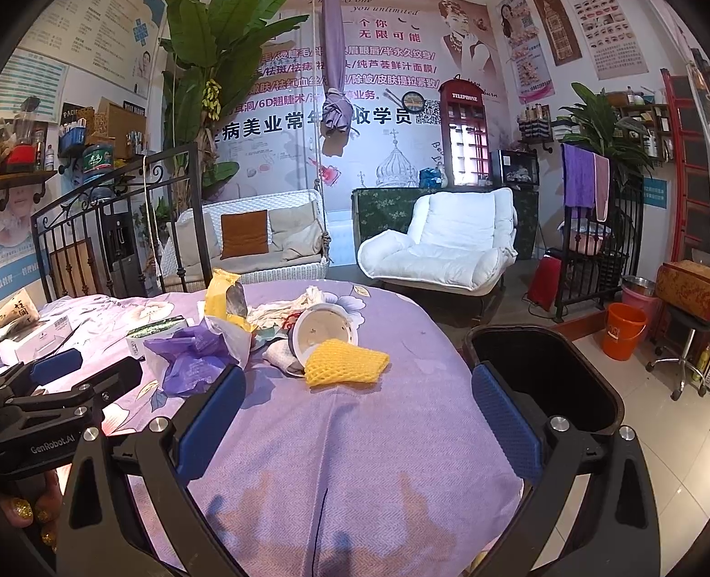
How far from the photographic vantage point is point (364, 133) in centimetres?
245.8

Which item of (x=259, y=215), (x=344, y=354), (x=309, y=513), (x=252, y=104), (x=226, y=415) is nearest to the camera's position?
(x=226, y=415)

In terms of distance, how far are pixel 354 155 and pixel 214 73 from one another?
157.3cm

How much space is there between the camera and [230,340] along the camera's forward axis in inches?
10.57

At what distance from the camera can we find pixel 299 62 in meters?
2.125

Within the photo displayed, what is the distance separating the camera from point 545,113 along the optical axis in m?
1.908

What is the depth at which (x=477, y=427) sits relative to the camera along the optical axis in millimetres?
216

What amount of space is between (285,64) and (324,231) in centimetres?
212.7

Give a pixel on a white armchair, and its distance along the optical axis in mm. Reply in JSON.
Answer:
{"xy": [444, 239], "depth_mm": 1822}

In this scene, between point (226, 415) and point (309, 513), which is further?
point (309, 513)

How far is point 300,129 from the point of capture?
2375 mm

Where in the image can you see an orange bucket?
(624, 329)

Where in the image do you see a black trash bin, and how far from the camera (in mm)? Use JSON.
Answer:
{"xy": [549, 375], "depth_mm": 416}

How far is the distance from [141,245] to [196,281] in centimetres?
133.4

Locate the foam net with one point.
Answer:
[344, 361]

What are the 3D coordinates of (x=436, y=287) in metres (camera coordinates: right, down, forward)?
(0.384, -0.004, 1.281)

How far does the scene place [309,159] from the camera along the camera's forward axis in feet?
8.150

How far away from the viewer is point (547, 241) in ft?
7.731

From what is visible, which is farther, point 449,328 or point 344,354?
point 449,328

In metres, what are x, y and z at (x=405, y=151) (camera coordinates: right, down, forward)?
(0.499, -1.379, 2.549)

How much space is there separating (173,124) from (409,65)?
7.759 feet
